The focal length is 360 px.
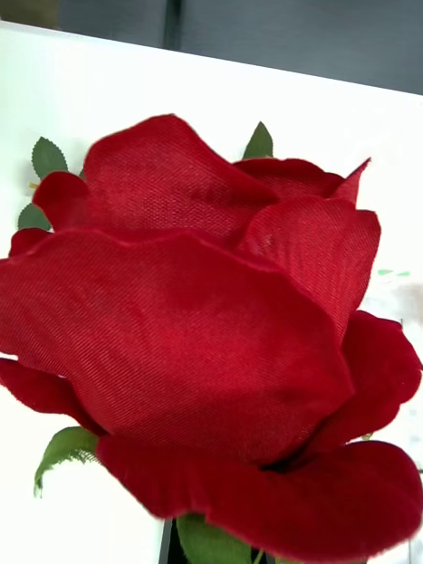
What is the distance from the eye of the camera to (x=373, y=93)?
1.327 feet

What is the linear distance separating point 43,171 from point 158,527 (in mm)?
337

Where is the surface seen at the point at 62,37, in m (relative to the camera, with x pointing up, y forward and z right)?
(0.249, 0.357, -0.152)

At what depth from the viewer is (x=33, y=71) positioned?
0.350 metres

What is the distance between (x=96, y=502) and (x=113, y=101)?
38.4 centimetres

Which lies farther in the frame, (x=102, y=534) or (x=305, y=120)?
(x=305, y=120)

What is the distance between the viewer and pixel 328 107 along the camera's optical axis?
394mm

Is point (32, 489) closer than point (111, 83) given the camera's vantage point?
Yes

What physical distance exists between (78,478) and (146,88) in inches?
15.09

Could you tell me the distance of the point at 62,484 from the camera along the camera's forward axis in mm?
312

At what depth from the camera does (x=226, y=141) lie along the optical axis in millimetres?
371

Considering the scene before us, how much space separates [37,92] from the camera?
0.348 meters

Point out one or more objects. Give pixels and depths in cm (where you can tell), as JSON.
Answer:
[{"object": "green leaves", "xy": [64, 449]}, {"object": "red rose", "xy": [205, 336]}, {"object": "white table", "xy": [106, 72], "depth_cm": 36.0}]

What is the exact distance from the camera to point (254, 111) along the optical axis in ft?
1.246

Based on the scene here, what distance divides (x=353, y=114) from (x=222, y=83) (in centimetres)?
15.1

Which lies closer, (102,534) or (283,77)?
(102,534)

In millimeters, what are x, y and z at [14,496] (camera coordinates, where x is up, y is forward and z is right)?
(-187, 306, -171)

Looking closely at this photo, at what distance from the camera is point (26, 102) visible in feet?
1.133
